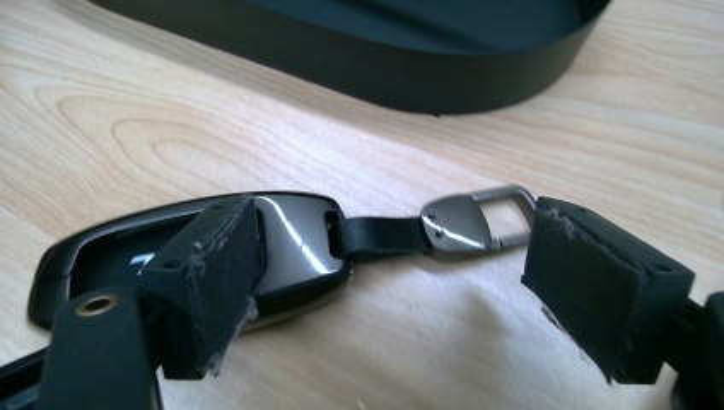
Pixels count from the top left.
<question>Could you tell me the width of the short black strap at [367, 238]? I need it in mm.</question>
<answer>roughly 12 mm</answer>
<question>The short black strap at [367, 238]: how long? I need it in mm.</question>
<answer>roughly 31 mm</answer>
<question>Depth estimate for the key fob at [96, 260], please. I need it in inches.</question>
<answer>roughly 3.6 in</answer>
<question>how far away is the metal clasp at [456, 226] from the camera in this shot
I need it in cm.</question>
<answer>roughly 12.1 cm</answer>
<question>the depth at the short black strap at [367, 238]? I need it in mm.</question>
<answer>roughly 112 mm</answer>
